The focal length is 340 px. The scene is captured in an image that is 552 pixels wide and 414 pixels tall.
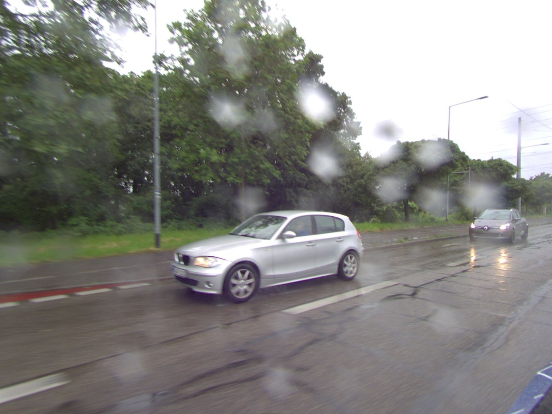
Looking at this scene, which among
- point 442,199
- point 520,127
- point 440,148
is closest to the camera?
point 440,148

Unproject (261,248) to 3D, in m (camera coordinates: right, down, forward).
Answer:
(-0.24, 0.66, 5.70)

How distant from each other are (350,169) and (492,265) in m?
17.7

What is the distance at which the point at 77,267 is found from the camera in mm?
7898

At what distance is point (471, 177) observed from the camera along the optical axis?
929 inches

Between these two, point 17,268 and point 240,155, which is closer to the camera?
point 17,268

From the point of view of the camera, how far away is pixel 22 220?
14085mm

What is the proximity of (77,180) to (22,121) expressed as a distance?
18.2 feet

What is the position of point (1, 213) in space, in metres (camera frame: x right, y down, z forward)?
(-11.23, 0.25, 13.94)

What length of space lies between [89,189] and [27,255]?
801 centimetres

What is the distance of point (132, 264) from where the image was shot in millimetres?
8250

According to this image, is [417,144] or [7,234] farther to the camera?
[417,144]

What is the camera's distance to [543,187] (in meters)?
42.9

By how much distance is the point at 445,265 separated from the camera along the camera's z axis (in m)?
8.74

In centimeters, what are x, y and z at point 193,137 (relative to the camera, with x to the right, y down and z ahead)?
(-352, -287, 1463)

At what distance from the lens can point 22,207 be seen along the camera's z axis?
14026mm

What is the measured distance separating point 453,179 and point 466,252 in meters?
19.6

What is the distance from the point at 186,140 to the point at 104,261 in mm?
6693

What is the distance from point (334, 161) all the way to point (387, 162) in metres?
3.88

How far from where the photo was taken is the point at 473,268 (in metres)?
8.28

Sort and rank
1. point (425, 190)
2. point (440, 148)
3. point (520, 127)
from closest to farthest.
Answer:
point (440, 148) < point (425, 190) < point (520, 127)

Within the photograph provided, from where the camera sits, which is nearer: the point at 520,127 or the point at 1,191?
the point at 1,191

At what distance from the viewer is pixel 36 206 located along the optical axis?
14951mm
